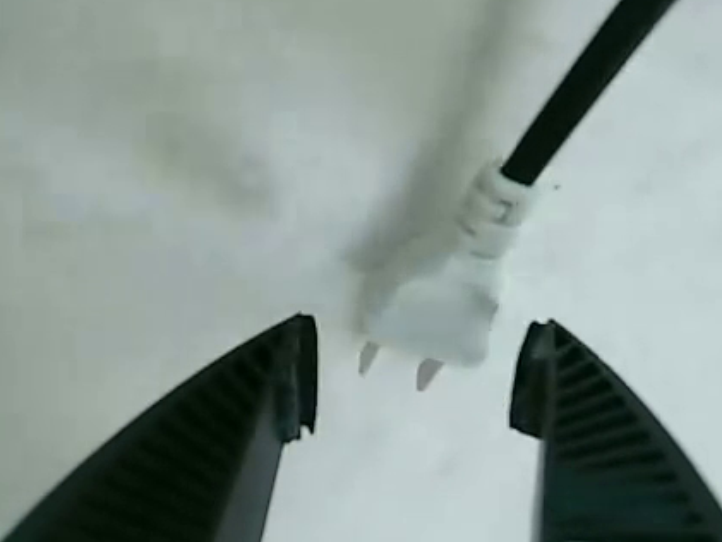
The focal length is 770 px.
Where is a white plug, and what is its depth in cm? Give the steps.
Location: (433, 299)
Edge pixels: (393, 256), (500, 288)
Size in pixels = √((500 − 393)² + (288 − 256)²) = 112 px
Actual size ≈ 1.9 cm
Depth = focal length × actual size ÷ size in pixels = 770 × 1.9 ÷ 112 = 13.1 cm
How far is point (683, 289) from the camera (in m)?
0.14
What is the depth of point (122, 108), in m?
0.12
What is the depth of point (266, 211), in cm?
13.1
